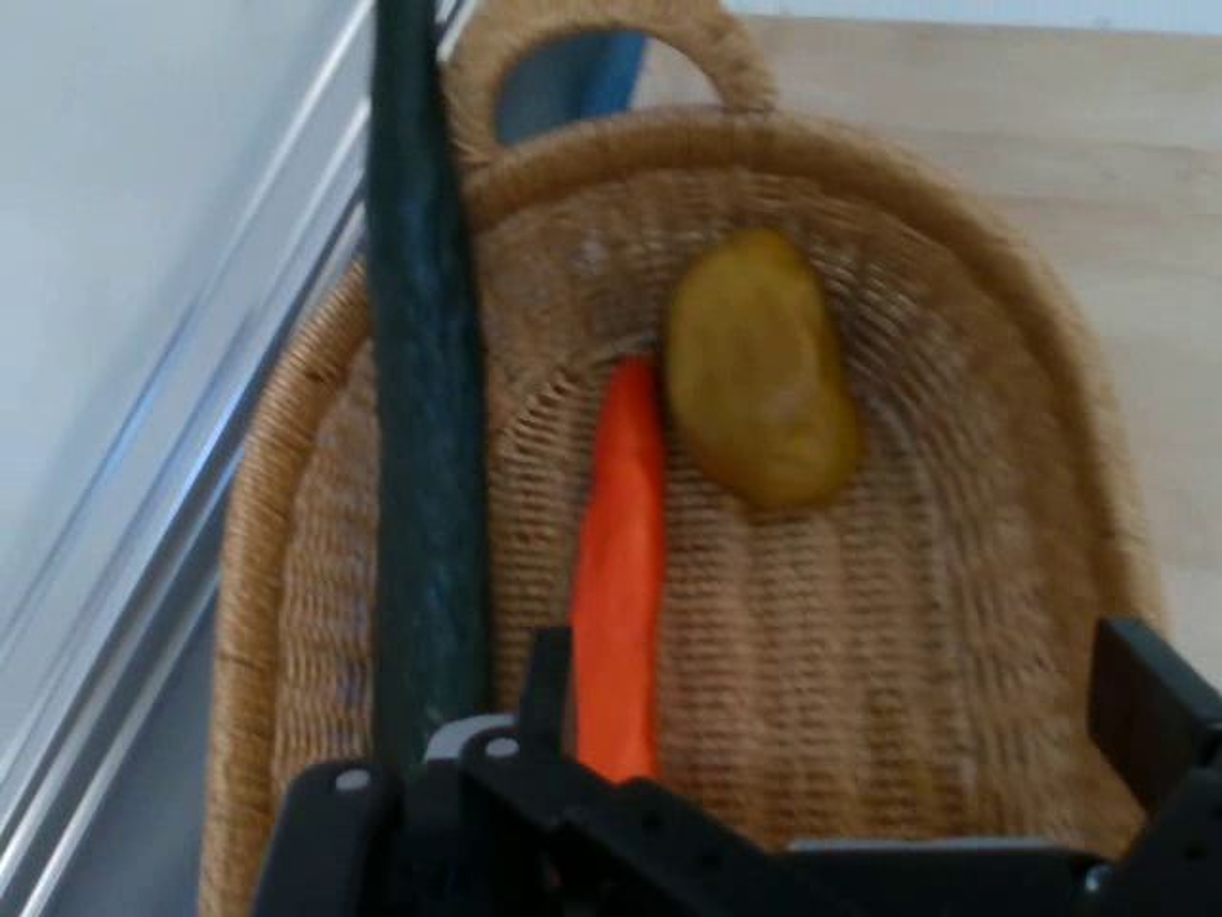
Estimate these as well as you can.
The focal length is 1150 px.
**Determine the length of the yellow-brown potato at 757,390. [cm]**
approx. 8.5 cm

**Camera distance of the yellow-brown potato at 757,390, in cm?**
approx. 34.4 cm

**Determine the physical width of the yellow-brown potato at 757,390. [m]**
approx. 0.053 m

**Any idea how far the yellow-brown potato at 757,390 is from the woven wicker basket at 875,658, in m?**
approx. 0.093 m

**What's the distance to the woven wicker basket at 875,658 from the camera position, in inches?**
approx. 14.2 in

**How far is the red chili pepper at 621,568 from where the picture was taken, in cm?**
approx. 36.1 cm

